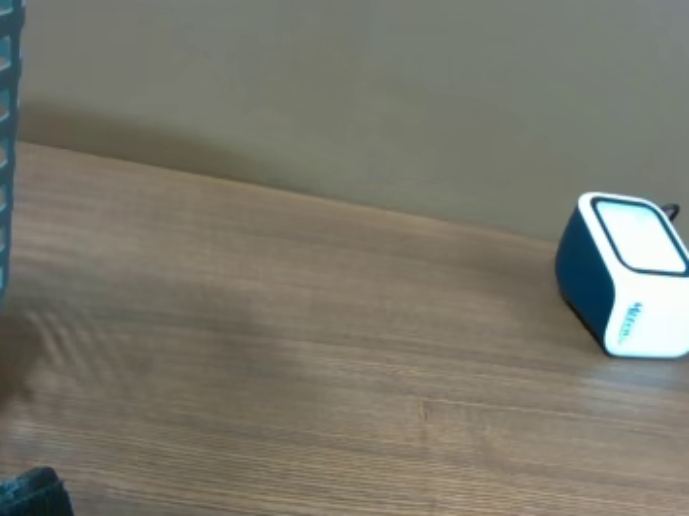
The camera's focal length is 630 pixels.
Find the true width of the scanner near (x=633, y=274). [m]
about 0.100 metres
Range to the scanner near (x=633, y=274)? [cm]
about 46.8 centimetres
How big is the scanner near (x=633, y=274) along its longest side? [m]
about 0.147 metres
